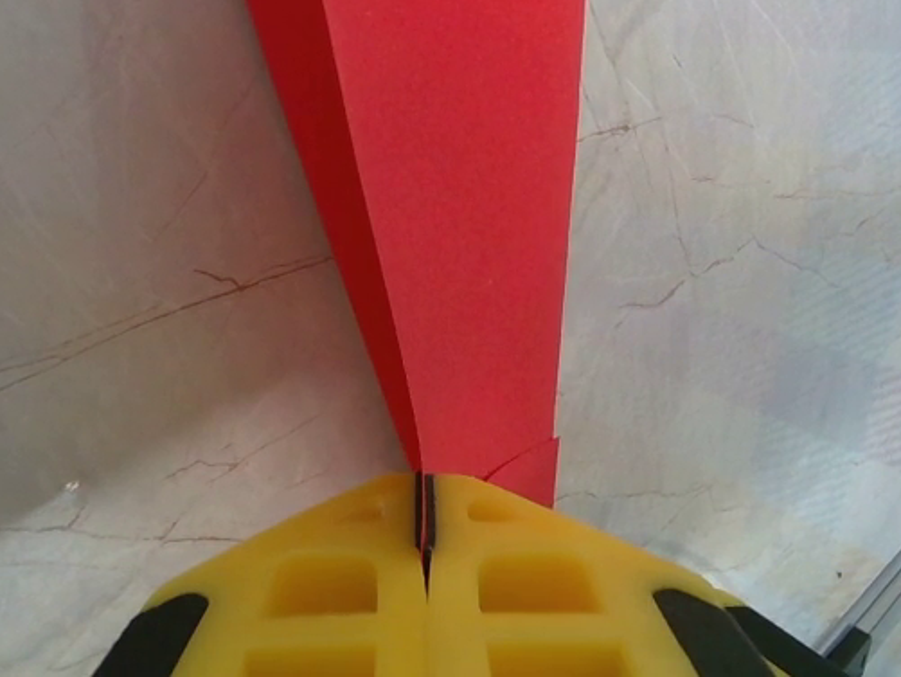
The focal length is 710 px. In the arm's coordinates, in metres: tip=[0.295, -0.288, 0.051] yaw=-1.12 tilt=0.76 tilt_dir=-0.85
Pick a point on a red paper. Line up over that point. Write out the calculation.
Red paper: at (418, 18)
Going straight down, the gripper lands at: (291, 423)
Error right in the image ≈ 0.025 m
Error up in the image ≈ 0.063 m
Image right, in the arm's axes = (cos(yaw), sin(yaw)) = (cos(-1.12), sin(-1.12)) = (0.436, -0.900)
Image up, in the arm's axes = (-sin(yaw), cos(yaw)) = (0.900, 0.436)
Move = error right × image right + error up × image up = 0.025 × (0.436, -0.900) + 0.063 × (0.900, 0.436) = (0.068, 0.005) m
Target = tip + move = (0.295, -0.288) + (0.068, 0.005) = (0.363, -0.283) m
Distance to move = √(0.068² + 0.005²) = 0.068 m
Already lined up (within 0.02 m)? 0.068 ≥ 0.02, so no
